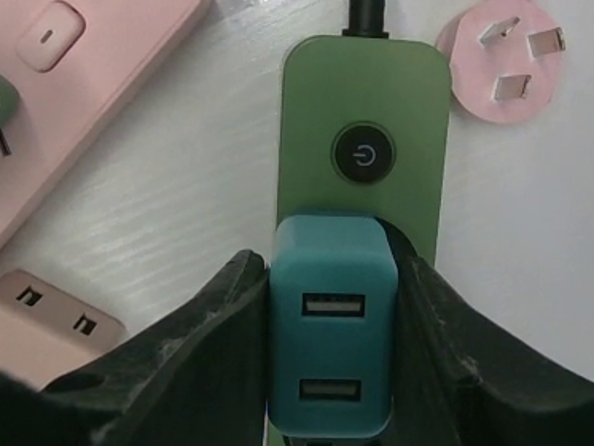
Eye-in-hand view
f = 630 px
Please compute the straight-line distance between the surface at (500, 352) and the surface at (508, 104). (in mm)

112

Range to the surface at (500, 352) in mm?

82

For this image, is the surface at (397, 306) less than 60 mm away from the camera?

no

